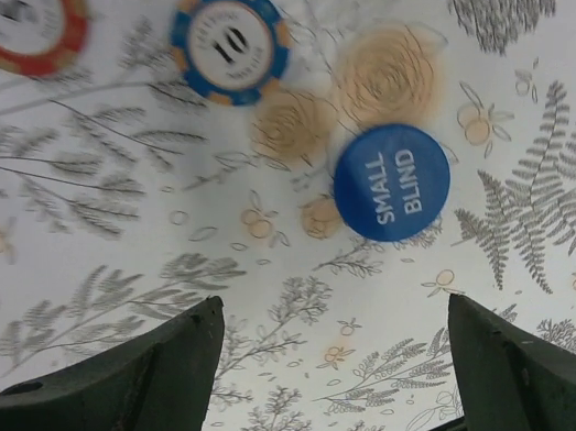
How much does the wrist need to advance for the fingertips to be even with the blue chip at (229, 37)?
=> 0.071 m
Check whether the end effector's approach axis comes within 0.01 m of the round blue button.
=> no
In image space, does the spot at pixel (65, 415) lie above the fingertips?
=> no
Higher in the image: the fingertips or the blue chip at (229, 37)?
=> the blue chip at (229, 37)
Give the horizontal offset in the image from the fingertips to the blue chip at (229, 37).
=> 0.036 m left
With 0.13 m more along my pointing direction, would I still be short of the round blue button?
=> no
